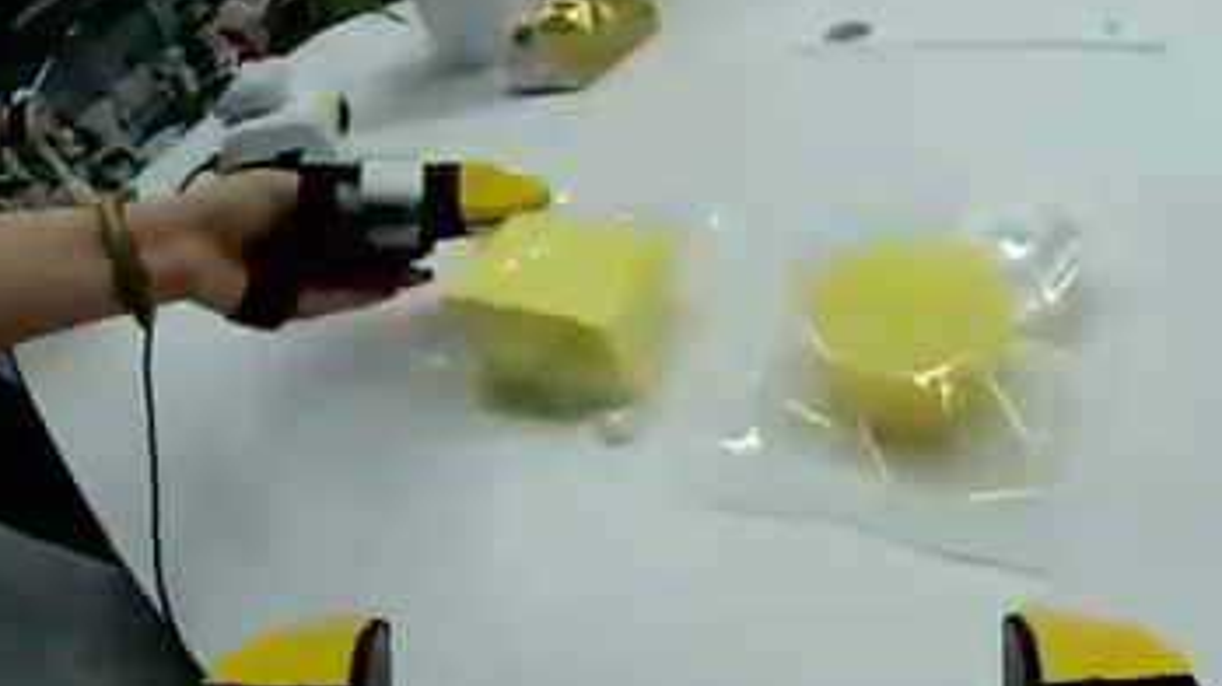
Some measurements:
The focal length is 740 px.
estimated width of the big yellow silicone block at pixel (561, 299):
0.105 m.
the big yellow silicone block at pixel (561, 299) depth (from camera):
0.328 m.
